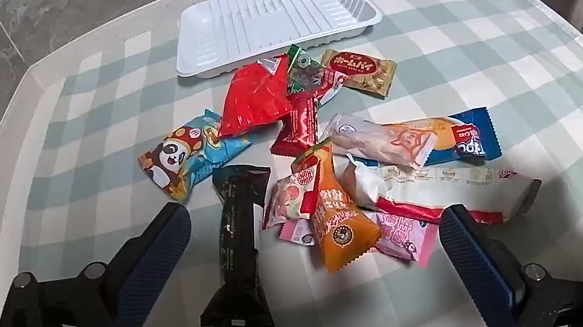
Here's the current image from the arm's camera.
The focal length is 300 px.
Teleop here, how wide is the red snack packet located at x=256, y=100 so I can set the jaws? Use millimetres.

roughly 68 millimetres

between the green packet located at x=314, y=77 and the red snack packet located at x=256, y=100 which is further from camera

the green packet

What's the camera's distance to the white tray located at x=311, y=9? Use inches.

roughly 20.3 inches

